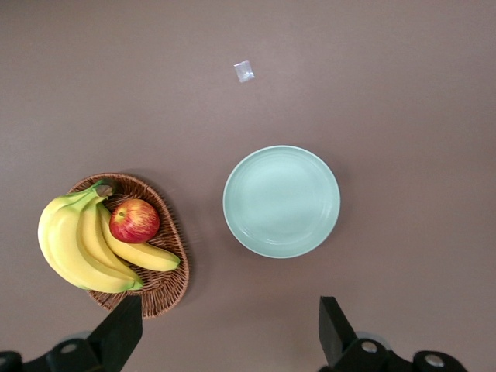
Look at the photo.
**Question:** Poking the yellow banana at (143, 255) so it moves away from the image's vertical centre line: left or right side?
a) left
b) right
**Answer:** b

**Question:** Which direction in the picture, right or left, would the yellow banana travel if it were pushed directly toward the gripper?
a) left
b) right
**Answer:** b

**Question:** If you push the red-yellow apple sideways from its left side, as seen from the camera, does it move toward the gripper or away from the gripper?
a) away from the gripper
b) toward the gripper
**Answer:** b

